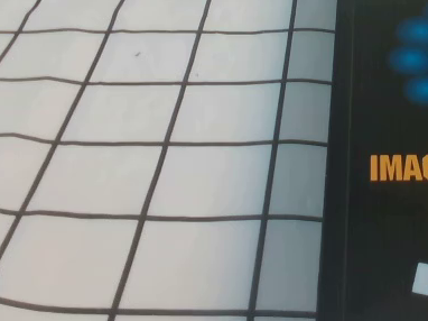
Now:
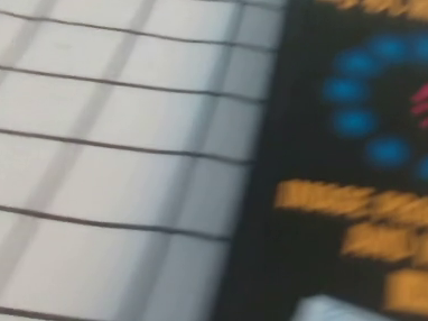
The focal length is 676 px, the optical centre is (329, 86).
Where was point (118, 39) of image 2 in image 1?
[185, 41]
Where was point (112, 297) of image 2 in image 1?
[221, 287]
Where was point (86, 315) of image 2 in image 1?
[200, 306]
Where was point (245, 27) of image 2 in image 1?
[304, 12]
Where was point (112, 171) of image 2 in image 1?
[201, 167]
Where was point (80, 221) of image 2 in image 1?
[179, 218]
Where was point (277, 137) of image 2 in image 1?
[355, 115]
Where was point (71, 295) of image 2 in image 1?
[183, 289]
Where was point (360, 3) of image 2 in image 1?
out of view
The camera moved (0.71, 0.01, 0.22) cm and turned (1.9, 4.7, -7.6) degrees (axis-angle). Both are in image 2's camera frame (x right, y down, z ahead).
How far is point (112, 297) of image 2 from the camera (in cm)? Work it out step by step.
In image 1: (221, 287)
Lens distortion: small
Corrected for the turn = (221, 287) rotated by (-1.9, -4.7, 7.6) degrees = (134, 295)
Parallax in x = 134 - 112 = 22 px
Pixels from centre = 134 - 329 = -195 px
Depth = (focal length * move right - pixels from centre * move ahead) / parallax = (676 * 0.71 - (-195) * 0.22) / 22 = (479.96 - (-42.9)) / 22 = 522.86 / 22 = 23.8 cm
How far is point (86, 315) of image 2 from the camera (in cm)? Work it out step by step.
In image 1: (200, 306)
Lens distortion: small
Corrected for the turn = (200, 306) rotated by (-1.9, -4.7, 7.6) degrees = (109, 313)
Parallax in x = 109 - 86 = 23 px
Pixels from centre = 109 - 329 = -220 px
Depth = (focal length * move right - pixels from centre * move ahead) / parallax = (676 * 0.71 - (-220) * 0.22) / 23 = (479.96 - (-48.4)) / 23 = 528.36 / 23 = 23.0 cm
